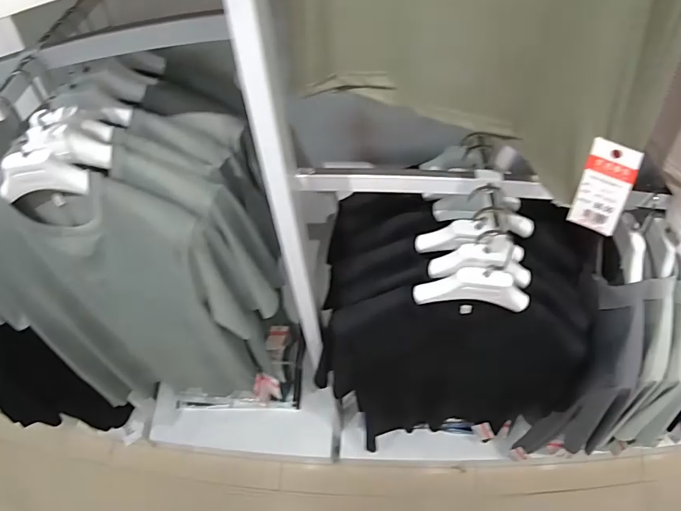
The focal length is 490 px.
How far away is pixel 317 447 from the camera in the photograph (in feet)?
4.42

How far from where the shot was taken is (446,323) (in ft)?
2.59

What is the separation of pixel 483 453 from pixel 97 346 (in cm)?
102.3

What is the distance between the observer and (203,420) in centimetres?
141.8

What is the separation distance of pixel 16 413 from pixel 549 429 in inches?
49.08

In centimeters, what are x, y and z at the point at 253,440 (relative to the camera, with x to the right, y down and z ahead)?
(-26.6, 55.4, 137.8)

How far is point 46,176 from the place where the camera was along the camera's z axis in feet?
1.72

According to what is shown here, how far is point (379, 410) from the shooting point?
1.07 metres

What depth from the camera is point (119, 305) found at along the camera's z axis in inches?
30.84

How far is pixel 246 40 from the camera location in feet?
1.31

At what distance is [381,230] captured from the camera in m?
0.82

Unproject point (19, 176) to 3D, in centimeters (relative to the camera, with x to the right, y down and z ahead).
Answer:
(-41.4, -10.7, 52.4)

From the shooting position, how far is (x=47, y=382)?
2.942 ft

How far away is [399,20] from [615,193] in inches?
10.51

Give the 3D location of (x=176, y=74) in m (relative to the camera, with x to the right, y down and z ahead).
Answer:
(-0.267, -0.297, 0.726)
